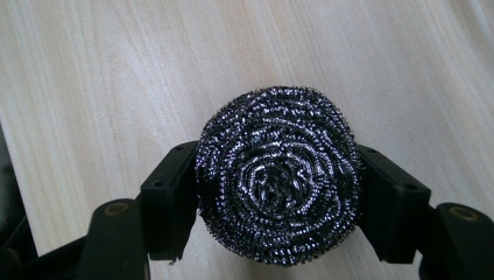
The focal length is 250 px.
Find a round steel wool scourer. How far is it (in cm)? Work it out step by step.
Position in the image: (279, 163)
Endpoints: (279, 86), (279, 264)
Size in the image = 264 - 86 = 178 px
Physical size ≈ 4.7 cm
Depth = focal length * physical size / size in the image = 250 * 4.7 / 178 = 6.6 cm
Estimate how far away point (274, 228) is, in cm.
6.5
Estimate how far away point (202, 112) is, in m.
0.118
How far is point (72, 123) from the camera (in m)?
0.124
